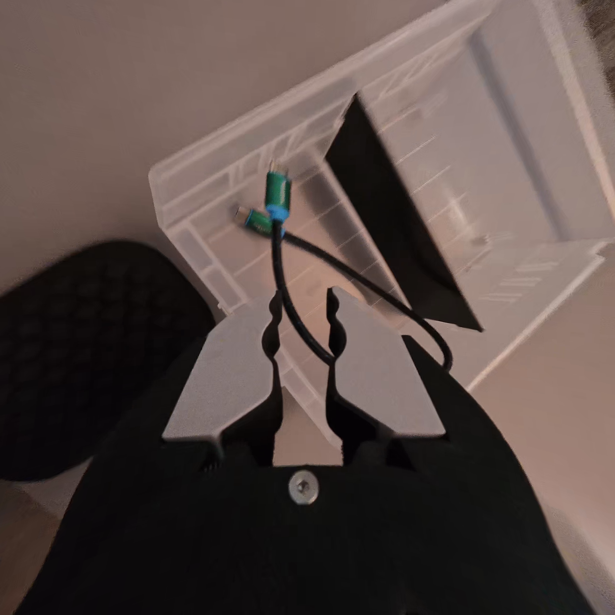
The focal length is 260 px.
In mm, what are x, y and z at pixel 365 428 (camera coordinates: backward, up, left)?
(-67, -31, -15)

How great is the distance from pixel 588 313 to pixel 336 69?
458mm

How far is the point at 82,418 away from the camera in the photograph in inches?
7.43

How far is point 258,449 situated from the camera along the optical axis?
223 millimetres

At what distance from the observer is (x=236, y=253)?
23.0 centimetres

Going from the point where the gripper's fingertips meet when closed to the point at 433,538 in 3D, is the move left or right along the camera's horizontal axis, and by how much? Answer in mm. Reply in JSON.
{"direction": "right", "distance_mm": 22}

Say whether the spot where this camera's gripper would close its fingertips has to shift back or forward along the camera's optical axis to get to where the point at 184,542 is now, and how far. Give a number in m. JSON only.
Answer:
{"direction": "back", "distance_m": 0.102}

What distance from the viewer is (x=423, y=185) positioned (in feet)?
0.903

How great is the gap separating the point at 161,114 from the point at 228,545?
0.276 metres

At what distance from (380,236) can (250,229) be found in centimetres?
11.9

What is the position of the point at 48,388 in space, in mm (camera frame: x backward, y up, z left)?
(-182, -57, 183)

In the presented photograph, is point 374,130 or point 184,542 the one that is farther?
point 374,130

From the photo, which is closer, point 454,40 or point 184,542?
point 184,542

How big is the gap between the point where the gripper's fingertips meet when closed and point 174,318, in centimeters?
12.0

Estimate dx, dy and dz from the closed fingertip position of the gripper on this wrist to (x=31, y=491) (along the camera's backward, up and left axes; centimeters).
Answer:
(-5.1, -14.7, 20.9)

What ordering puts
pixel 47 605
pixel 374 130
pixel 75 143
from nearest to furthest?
pixel 47 605 < pixel 374 130 < pixel 75 143

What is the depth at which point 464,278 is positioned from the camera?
0.292 meters

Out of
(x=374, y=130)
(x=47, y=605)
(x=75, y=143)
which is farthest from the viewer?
(x=75, y=143)

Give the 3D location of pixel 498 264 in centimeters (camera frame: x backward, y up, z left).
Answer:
(-27.7, 4.6, -20.5)

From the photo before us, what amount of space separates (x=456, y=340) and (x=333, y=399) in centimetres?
19.2

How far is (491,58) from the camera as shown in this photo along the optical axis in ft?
0.680

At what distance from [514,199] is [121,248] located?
0.375 metres

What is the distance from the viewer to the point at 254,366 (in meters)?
0.083

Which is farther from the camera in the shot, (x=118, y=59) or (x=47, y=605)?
(x=118, y=59)

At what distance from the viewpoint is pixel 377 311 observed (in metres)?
0.271

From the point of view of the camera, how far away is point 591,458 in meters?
0.405

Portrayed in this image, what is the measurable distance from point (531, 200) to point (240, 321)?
0.308 meters
